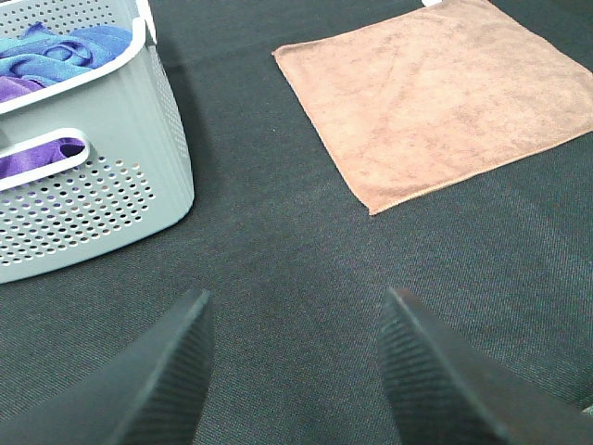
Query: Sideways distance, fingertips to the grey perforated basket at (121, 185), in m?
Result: In the left-right direction, the grey perforated basket at (121, 185) is displaced from the claw by 0.143 metres to the left.
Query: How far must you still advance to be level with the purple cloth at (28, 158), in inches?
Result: Along the gripper's pointing direction, the purple cloth at (28, 158) lies ahead of the fingertips by 9.4 inches.
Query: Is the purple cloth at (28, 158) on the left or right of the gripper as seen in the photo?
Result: The side of the gripper that the purple cloth at (28, 158) is on is the left.
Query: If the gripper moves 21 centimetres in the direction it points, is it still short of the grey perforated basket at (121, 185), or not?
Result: yep
